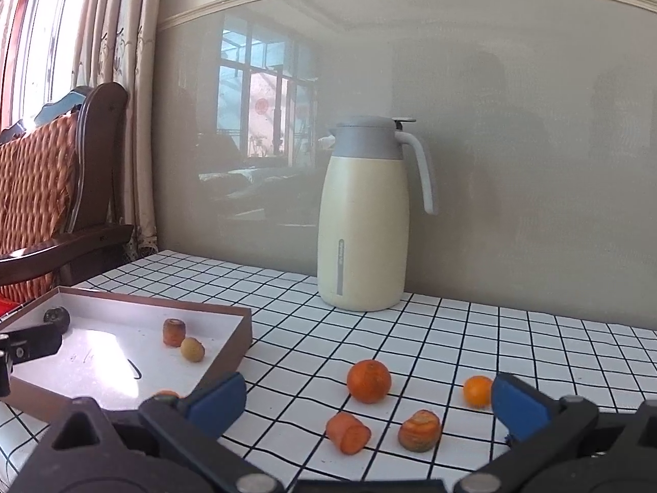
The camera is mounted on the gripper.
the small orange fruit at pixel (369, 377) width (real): 1.6 inches.
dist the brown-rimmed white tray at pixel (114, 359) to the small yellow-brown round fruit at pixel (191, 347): 4.1 inches.
